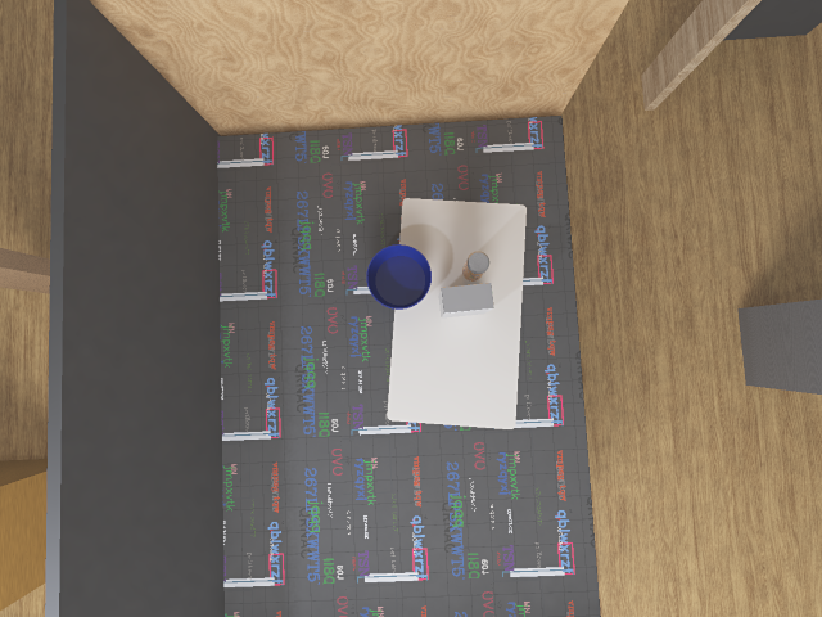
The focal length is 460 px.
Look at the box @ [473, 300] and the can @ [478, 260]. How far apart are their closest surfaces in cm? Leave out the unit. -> 2.9
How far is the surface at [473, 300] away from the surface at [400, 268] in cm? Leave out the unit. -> 26.3
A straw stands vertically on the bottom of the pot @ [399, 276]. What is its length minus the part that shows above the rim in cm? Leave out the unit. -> 6.6
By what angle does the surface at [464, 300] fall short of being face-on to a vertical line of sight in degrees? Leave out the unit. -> 0
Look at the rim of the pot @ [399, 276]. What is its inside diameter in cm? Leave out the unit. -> 15.4
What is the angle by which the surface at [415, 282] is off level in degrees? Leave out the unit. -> 0
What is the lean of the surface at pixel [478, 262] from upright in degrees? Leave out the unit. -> 89
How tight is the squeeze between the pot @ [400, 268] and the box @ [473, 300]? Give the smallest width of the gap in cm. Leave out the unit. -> 2.7
